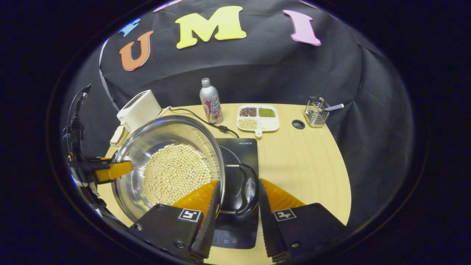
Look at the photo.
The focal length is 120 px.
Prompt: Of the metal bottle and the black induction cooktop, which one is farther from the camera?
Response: metal bottle

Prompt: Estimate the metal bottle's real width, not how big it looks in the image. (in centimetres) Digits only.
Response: 6.3

